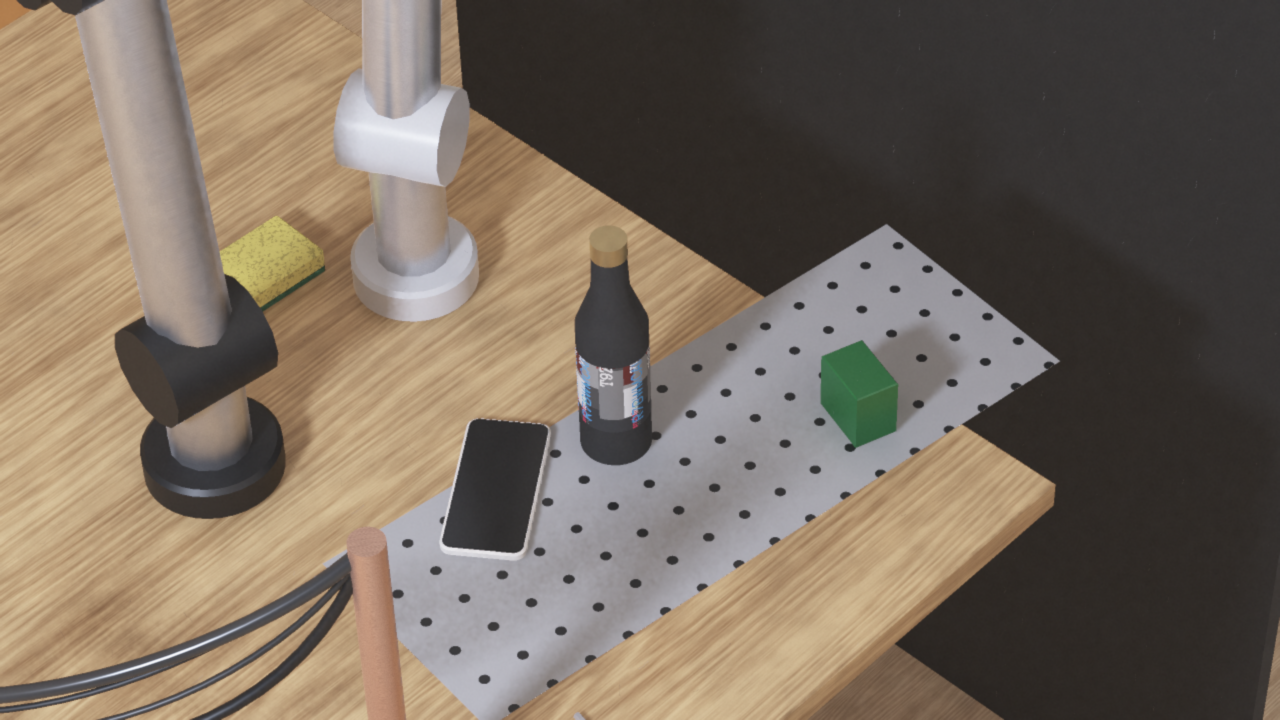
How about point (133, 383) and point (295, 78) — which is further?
point (295, 78)

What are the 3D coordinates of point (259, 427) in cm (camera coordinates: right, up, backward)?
(-31.3, -5.5, -294.6)

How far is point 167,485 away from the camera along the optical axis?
2.907 meters

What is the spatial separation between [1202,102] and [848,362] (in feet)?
1.369

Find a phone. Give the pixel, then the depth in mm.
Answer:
(495, 489), 2928 mm

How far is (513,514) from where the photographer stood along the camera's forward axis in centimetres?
290.9

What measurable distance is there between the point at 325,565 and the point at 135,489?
18.3cm

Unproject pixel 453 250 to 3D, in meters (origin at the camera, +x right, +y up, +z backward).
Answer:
(-0.160, 0.094, -3.086)

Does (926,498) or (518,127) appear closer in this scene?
(926,498)

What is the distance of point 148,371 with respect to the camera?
2.827 metres

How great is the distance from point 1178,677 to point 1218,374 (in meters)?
0.441

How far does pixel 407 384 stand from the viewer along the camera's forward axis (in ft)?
9.923

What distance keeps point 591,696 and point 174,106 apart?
55.8 centimetres

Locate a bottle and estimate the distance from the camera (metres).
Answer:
[612,357], 2.863 metres

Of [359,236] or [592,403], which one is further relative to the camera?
[359,236]

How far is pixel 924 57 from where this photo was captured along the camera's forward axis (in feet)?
10.992

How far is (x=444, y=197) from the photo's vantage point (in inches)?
119.41

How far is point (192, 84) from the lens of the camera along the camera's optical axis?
3.296 metres

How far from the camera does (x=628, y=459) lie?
2.952m
